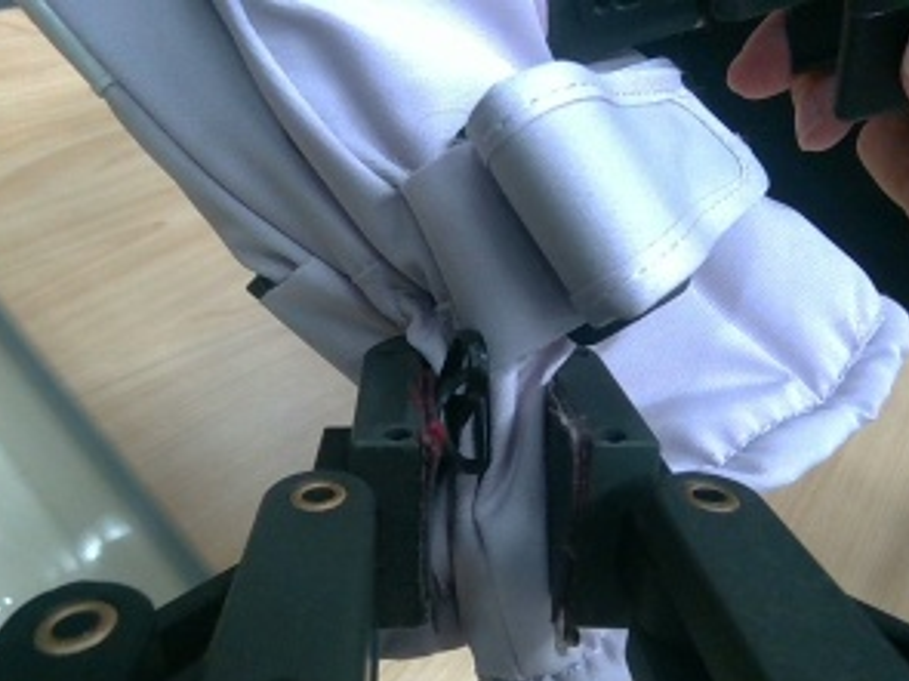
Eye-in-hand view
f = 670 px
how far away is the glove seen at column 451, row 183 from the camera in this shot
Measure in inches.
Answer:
3.4
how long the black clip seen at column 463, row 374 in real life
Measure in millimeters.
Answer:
19
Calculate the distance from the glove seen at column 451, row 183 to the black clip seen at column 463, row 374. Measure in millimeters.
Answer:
25
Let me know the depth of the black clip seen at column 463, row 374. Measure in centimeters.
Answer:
8.9
